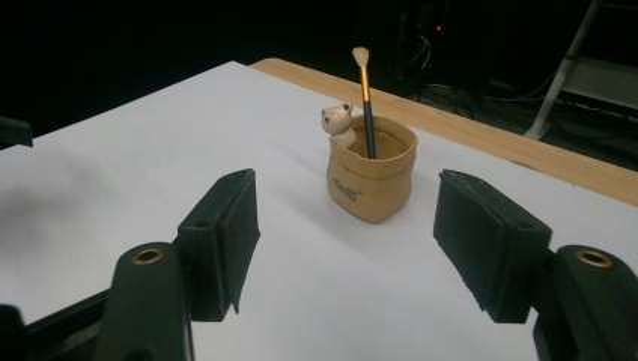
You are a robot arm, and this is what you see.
closest to lens, the surface at <235, 78> or the paintbrush at <366, 91> ... The paintbrush at <366, 91>.
the surface at <241, 100> observed depth ... 0.536 m.
distance from the paintbrush at <366, 91> to the surface at <26, 152> ... 0.477 m.
range to the surface at <513, 313> ... 0.076 m.
sensor-to-surface at <223, 44> distance ... 1.058 m.
d(the surface at <513, 313>, the surface at <522, 197>) ... 0.301 m.
which farther the surface at <26, 152> vs the surface at <522, 197> ... The surface at <26, 152>.
distance from camera to the surface at <246, 94> ... 0.551 m.
